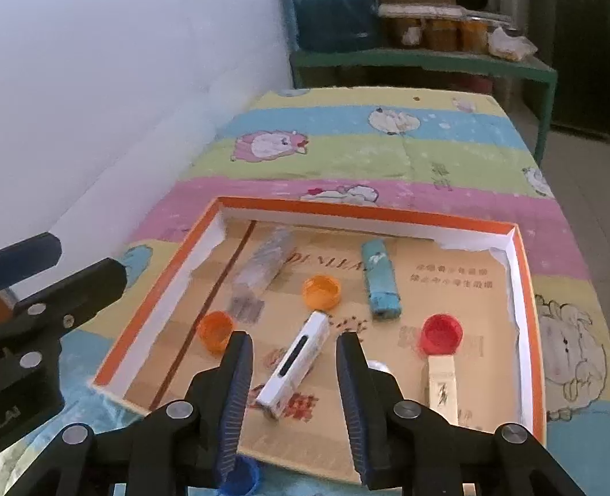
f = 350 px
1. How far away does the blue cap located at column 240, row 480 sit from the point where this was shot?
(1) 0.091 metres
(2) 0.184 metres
(2)
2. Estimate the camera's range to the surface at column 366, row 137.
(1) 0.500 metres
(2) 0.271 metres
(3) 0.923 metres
(1)
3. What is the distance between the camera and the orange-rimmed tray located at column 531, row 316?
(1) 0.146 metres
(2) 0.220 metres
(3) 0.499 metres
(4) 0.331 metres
(2)
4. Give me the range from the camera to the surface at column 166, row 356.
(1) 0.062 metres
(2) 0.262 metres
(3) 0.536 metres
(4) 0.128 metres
(2)
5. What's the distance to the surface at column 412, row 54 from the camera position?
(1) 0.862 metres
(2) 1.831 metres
(1)
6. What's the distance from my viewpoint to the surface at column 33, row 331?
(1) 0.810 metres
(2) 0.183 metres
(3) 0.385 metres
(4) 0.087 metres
(4)
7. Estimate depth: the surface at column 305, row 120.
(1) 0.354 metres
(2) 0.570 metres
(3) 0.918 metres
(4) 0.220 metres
(2)
